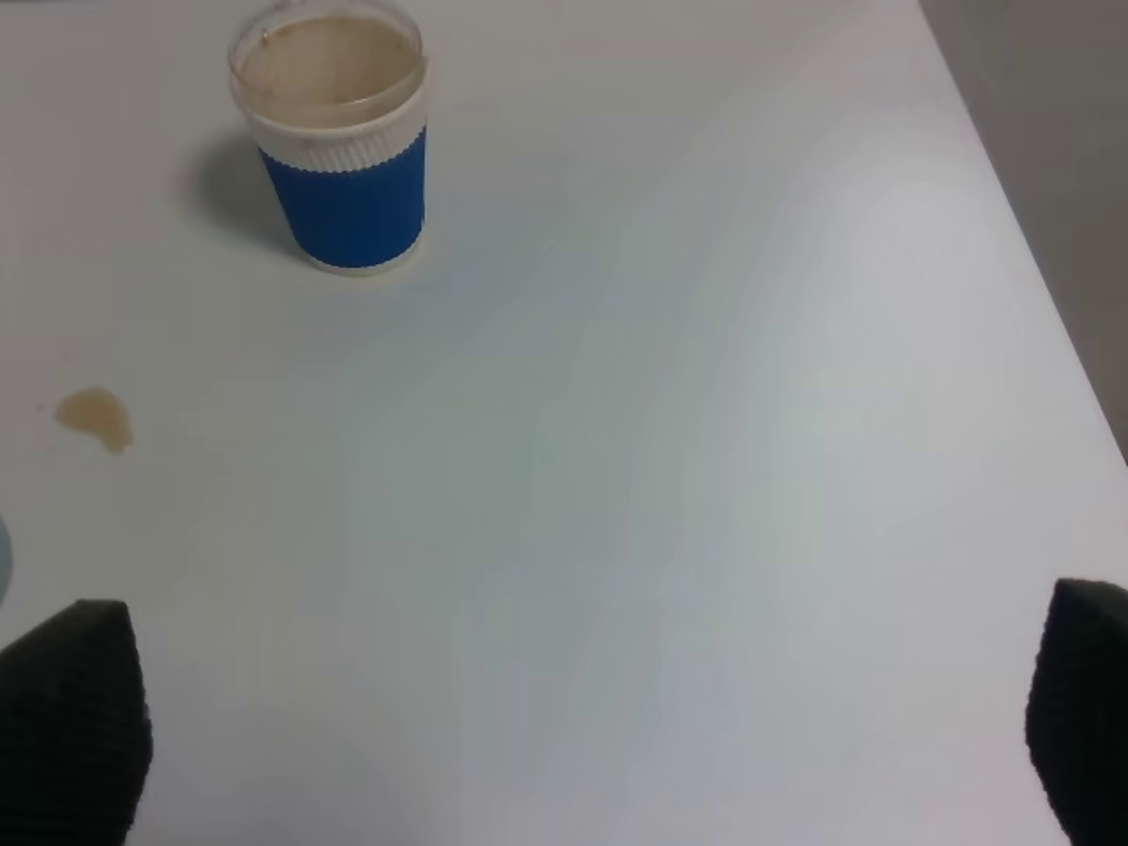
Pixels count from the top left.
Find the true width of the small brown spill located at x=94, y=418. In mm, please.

18

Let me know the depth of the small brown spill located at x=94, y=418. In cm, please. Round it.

41

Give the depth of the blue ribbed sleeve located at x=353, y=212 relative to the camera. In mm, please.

429

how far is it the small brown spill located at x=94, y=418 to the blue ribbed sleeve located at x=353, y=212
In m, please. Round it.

0.13

